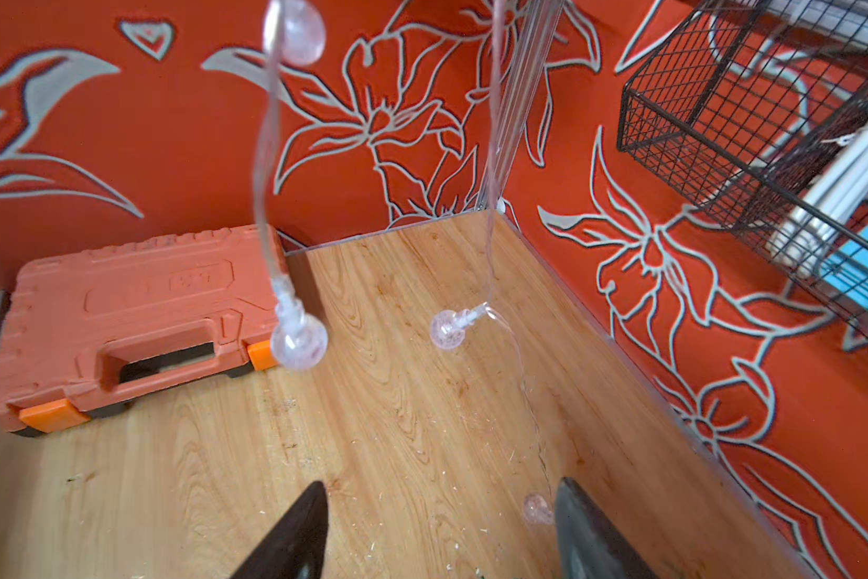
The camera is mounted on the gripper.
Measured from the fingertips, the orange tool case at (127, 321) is 437 millimetres away.
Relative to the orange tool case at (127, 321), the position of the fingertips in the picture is lower.
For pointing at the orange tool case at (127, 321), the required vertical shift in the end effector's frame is down.
